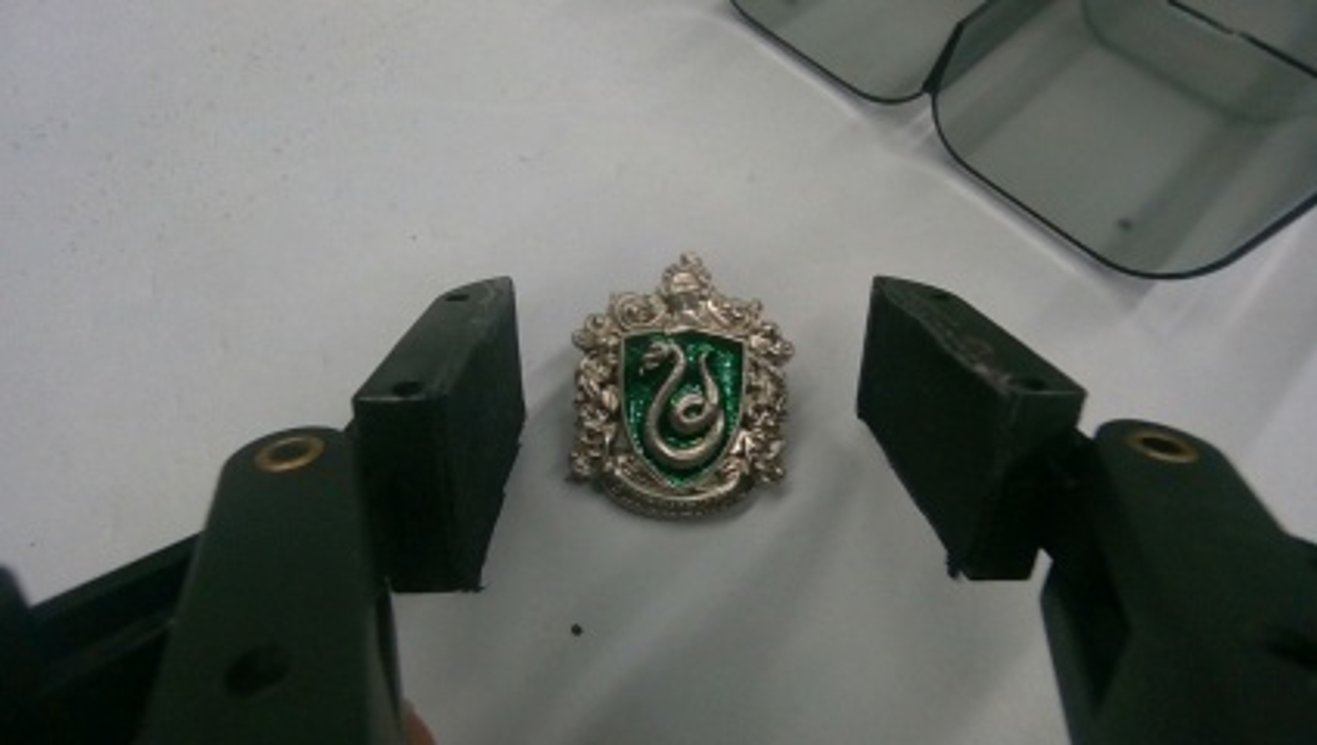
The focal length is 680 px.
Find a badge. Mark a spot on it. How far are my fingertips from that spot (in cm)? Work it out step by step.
Where the fingertips would meet: at (688, 343), depth ~ 10.8 cm
Badge: at (678, 374), depth ~ 10.1 cm
Ahead = object depth - fingertip depth = 10.1 - 10.8 = -0.7 cm
Right of the fingertips ~ -0.2 cm
Down from the fingertips ~ 0.5 cm
Total distance = sqrt(ahead**2 + right**2 + down**2) = sqrt((-0.7)**2 + (-0.2)**2 + 0.5**2) = 0.9 cm
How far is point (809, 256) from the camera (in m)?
0.127
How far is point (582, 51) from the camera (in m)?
0.148
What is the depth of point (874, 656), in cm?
9.7
